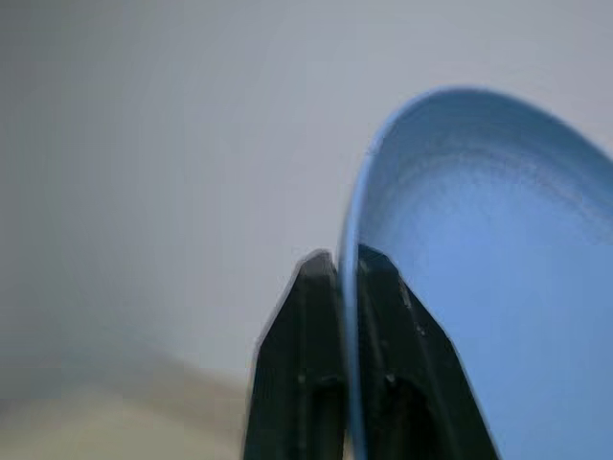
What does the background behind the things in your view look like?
It is a blurry, plain pale grey area with a beige patch at the lower left.

I'm trying to figure out if the blue plate @ (480, 287) or the point at (266, 336) is closer to the camera. Which?
point at (266, 336)

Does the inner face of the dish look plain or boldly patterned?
It looks plain, without any bold pattern.

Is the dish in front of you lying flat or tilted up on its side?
It is tilted up on its side.

